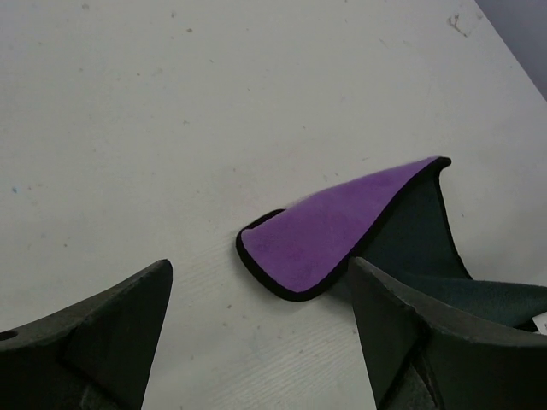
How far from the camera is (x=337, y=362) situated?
0.987 feet

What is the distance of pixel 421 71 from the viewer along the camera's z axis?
0.47m

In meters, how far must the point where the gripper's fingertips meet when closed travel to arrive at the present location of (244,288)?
0.16

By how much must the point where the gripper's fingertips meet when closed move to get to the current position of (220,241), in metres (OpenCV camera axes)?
(-0.046, 0.006, 0.157)

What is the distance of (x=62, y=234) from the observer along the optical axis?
26.8 centimetres

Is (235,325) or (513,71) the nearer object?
(235,325)

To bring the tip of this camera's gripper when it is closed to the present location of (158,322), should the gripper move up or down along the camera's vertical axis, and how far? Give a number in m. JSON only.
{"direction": "down", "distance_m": 0.020}

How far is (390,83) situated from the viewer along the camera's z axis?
444 millimetres

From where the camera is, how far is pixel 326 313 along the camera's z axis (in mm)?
313

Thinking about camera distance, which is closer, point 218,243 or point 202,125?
point 218,243

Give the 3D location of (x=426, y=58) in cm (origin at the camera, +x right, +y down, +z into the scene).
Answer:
(21.8, -22.0, 48.6)

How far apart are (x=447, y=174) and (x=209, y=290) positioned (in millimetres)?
325

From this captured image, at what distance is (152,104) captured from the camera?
13.01 inches

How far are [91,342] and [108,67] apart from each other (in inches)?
12.88

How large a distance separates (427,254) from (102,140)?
35.2 cm

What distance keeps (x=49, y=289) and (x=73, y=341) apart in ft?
0.74

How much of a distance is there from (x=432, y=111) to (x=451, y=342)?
453mm

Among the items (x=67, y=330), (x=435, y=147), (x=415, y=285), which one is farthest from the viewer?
(x=435, y=147)

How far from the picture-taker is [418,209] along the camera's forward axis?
1.263 feet

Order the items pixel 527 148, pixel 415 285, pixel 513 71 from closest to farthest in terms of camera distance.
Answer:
1. pixel 415 285
2. pixel 527 148
3. pixel 513 71

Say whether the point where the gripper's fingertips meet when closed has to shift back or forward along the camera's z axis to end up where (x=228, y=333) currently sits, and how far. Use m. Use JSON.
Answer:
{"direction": "forward", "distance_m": 0.133}

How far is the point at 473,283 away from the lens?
1.067 ft

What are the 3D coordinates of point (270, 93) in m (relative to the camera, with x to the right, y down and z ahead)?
(-0.010, -0.130, 0.379)

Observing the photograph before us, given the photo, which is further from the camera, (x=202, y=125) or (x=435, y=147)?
(x=435, y=147)

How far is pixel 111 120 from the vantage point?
1.024 ft

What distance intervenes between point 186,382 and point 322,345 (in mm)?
120

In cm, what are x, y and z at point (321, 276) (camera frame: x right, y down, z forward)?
(3.7, 6.0, 29.2)
